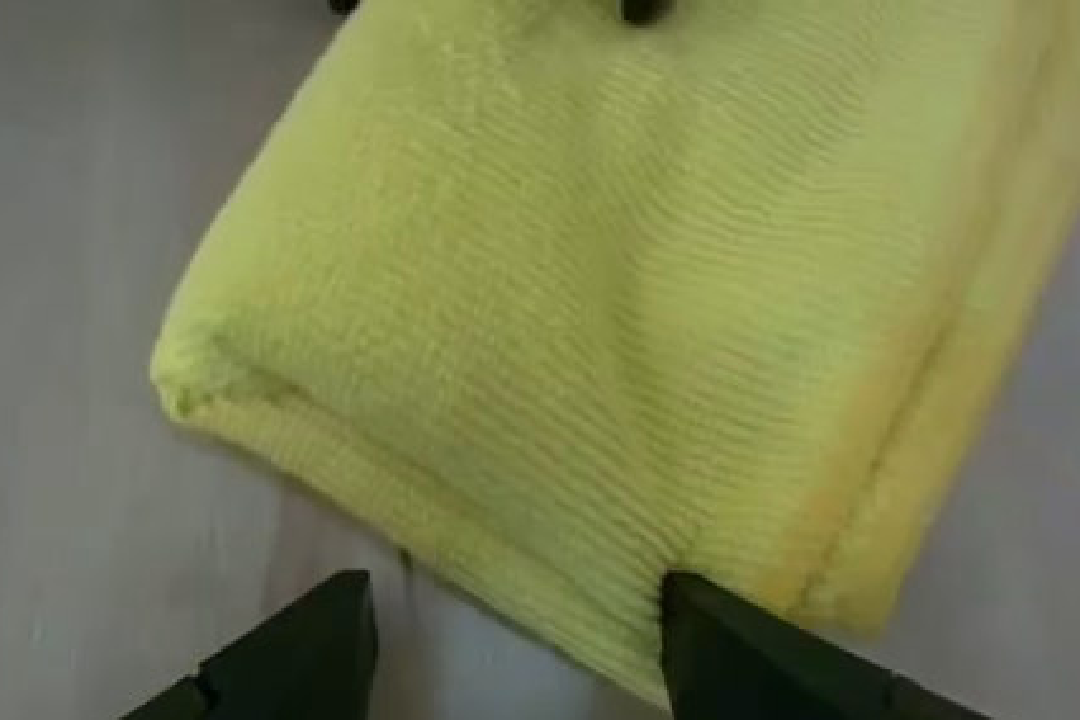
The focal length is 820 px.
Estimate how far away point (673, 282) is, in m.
0.10
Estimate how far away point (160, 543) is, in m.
0.10
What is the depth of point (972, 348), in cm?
10.6
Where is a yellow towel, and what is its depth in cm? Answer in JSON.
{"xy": [617, 277], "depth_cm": 10.2}
